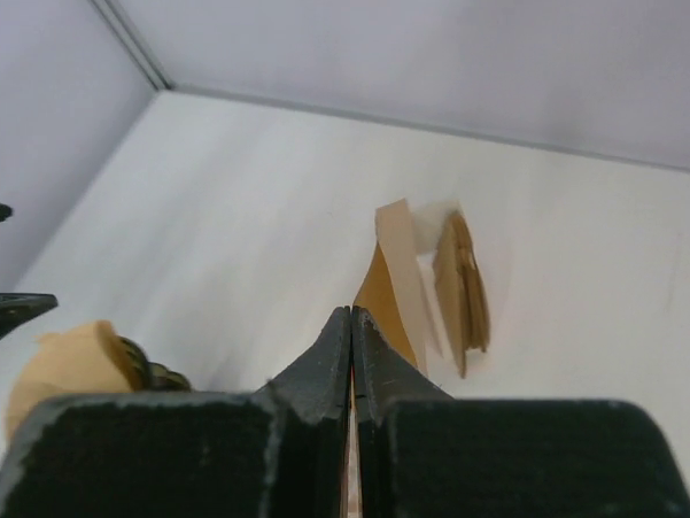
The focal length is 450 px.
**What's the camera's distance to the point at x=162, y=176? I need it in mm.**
759 mm

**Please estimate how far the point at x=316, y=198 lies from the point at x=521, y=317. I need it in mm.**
329 mm

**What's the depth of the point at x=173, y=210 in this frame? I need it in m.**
0.717 m

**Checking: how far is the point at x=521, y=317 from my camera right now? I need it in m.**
0.513 m

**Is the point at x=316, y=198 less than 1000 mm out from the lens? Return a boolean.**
True

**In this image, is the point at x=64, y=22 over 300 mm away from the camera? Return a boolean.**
True

